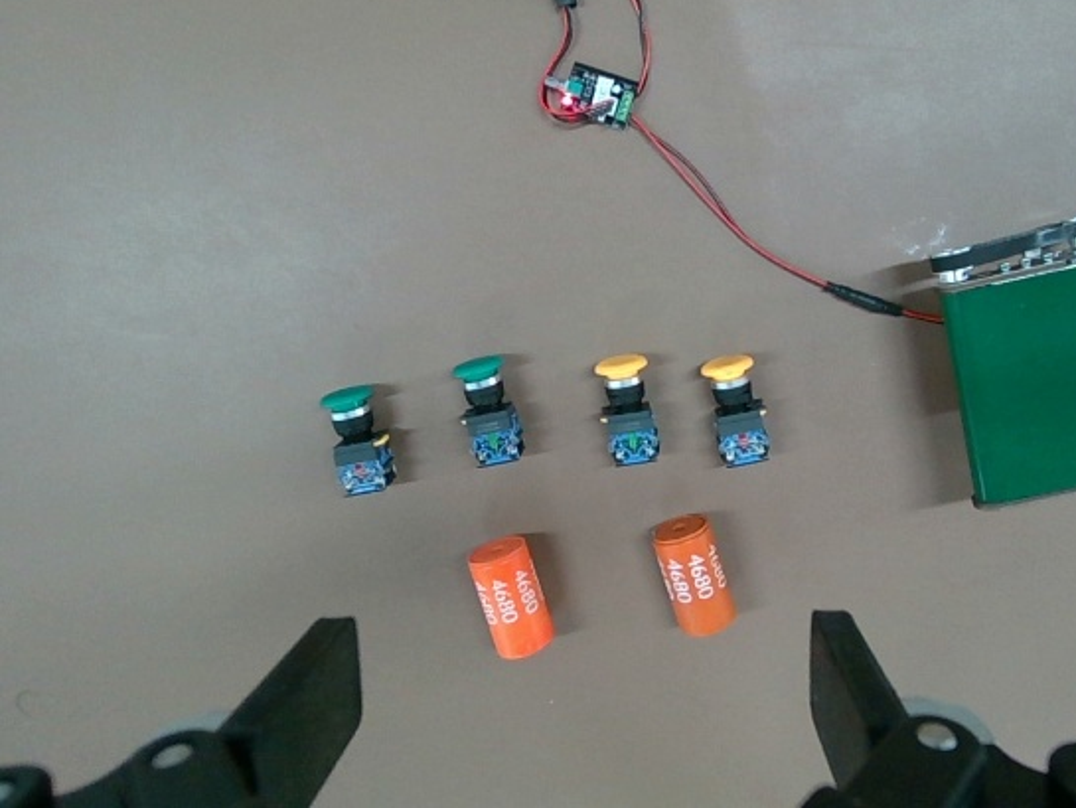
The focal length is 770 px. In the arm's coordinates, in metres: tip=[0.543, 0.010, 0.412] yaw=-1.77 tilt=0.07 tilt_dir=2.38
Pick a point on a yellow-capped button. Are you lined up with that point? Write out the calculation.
Yellow-capped button: at (616, 368)
Going straight down, the gripper lands at: (646, 339)
Offset right in the image ≈ -0.021 m
Offset up in the image ≈ -0.016 m
Image right, in the arm's axes = (cos(yaw), sin(yaw)) = (cos(-1.77), sin(-1.77)) = (-0.198, -0.980)
Image up, in the arm's axes = (-sin(yaw), cos(yaw)) = (0.980, -0.198)
Move = offset right * image right + offset up * image up = -0.021 * (-0.198, -0.980) + (-0.016) * (0.980, -0.198) = (-0.012, 0.024) m
Goal = tip + move = (0.543, 0.010) + (-0.012, 0.024) = (0.531, 0.034) m
Length of the move = sqrt((-0.012)^2 + 0.024^2) = 0.027 m
Lined up (within 0.02 m)? 0.027 >= 0.02, so no
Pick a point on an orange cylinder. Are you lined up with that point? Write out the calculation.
Orange cylinder: at (502, 569)
Going straight down, the gripper lands at: (646, 339)
Offset right in the image ≈ -0.110 m
Offset up in the image ≈ -0.164 m
Image right, in the arm's axes = (cos(yaw), sin(yaw)) = (cos(-1.77), sin(-1.77)) = (-0.198, -0.980)
Image up, in the arm's axes = (-sin(yaw), cos(yaw)) = (0.980, -0.198)
Move = offset right * image right + offset up * image up = -0.110 * (-0.198, -0.980) + (-0.164) * (0.980, -0.198) = (-0.139, 0.140) m
Goal = tip + move = (0.543, 0.010) + (-0.139, 0.140) = (0.404, 0.150) m
Length of the move = sqrt((-0.139)^2 + 0.140^2) = 0.197 m
Lined up (within 0.02 m)? 0.197 >= 0.02, so no
